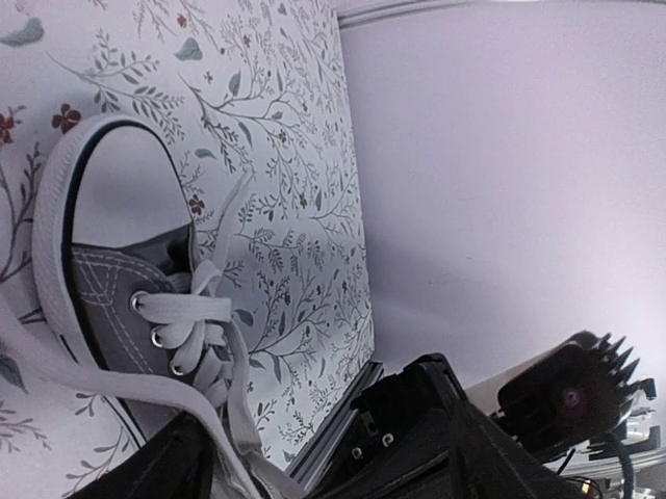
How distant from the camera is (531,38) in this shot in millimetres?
556

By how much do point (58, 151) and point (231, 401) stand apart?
0.123m

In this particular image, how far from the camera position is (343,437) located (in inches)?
16.72

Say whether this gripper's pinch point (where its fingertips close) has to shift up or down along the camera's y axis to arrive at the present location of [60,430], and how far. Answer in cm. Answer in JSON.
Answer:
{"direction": "down", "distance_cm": 2.9}

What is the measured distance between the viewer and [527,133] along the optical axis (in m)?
0.573

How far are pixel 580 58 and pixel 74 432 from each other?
87.1 centimetres

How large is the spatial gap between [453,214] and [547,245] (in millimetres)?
192

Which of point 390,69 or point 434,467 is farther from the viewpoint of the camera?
point 390,69

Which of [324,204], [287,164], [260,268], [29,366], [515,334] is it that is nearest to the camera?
[29,366]

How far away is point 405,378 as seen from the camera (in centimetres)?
15.6

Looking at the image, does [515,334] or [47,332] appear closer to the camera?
[47,332]

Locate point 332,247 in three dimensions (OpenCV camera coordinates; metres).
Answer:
(0.004, 0.005, 0.465)

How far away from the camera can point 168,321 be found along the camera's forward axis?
0.120 m

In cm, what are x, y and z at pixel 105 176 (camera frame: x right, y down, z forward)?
(-8.4, -2.6, 11.3)

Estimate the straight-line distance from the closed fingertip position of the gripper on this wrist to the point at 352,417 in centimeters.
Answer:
41.9

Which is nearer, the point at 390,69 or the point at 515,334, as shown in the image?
the point at 515,334

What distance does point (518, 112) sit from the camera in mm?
576

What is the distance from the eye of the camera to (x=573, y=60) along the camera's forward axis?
1.733 feet

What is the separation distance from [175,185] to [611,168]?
715 mm

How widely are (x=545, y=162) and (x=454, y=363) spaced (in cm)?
42.0

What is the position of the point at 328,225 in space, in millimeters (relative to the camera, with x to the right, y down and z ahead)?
(-2, -25, 462)

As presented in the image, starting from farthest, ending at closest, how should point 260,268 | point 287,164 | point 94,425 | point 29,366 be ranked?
point 287,164 → point 260,268 → point 94,425 → point 29,366

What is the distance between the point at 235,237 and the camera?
0.262 metres

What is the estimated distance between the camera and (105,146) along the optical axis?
4.45 inches

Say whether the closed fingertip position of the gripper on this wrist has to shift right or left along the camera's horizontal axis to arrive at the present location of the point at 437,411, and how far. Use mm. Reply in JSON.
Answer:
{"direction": "right", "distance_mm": 46}

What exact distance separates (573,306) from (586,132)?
331mm

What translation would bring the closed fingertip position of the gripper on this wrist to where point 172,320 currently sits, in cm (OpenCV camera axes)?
(-5.9, -2.4, 2.7)
